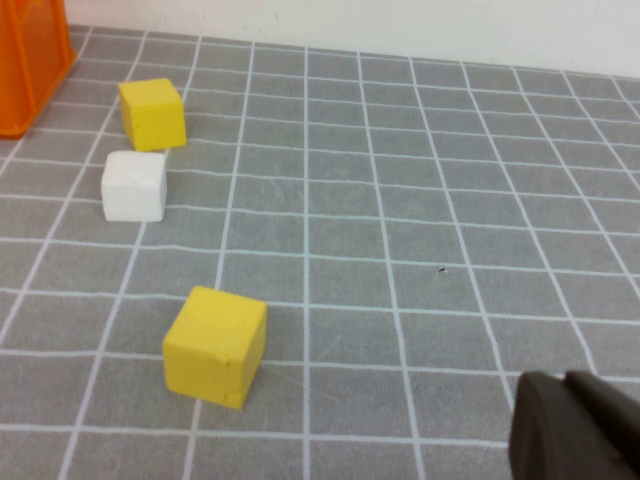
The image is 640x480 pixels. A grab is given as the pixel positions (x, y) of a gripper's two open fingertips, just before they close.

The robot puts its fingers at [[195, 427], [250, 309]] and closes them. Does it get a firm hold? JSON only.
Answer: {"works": true}

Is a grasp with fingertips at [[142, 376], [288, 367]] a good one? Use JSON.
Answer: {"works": true}

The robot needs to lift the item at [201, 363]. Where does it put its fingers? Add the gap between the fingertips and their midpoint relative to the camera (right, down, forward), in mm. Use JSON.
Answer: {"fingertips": [[156, 345], [280, 376]], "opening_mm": 59, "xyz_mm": [-46, 49, 276]}

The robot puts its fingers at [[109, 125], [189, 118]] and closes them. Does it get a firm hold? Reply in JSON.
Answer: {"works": true}

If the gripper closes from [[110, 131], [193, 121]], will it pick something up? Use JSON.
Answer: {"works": true}

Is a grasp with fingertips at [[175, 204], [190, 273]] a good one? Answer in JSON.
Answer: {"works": false, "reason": "finger_hits_object"}

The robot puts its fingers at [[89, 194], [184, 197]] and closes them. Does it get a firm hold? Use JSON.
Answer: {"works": true}

